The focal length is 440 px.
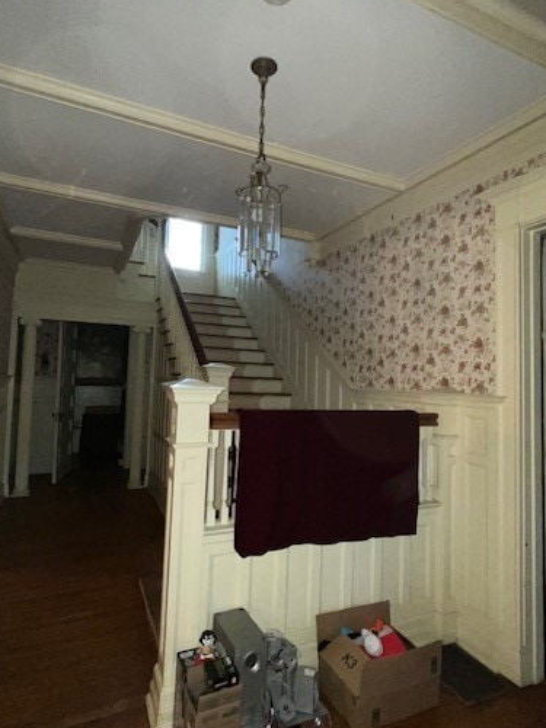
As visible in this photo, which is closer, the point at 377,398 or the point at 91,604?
the point at 91,604

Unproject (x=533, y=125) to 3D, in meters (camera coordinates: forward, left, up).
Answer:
(2.07, -1.24, 1.14)

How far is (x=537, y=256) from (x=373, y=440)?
1220 mm

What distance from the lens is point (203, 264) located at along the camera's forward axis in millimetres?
7343

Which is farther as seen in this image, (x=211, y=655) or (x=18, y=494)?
(x=18, y=494)

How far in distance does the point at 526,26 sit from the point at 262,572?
2.38m

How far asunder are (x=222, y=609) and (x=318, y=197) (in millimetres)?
2585

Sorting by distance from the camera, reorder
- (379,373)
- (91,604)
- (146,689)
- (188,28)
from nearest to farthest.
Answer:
(188,28), (146,689), (91,604), (379,373)

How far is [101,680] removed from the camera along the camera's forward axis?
1.98 metres

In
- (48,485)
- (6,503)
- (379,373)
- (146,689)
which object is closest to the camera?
(146,689)

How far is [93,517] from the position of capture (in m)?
4.25

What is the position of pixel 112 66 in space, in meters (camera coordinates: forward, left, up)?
(1.77, 0.66, 1.23)

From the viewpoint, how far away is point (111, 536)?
3.76 meters

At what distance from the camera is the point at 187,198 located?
10.4ft

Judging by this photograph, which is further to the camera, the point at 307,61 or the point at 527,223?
the point at 527,223

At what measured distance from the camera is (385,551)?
2264 millimetres

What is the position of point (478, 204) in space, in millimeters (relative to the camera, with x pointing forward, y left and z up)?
(2370, -1120, 871)

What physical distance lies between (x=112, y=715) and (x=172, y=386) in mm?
1354

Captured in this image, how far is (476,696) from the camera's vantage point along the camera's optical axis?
196 centimetres

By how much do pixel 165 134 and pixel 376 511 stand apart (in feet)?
7.28

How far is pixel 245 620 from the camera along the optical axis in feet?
5.95

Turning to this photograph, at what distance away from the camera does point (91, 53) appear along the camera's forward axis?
169cm

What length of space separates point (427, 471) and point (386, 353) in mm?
910
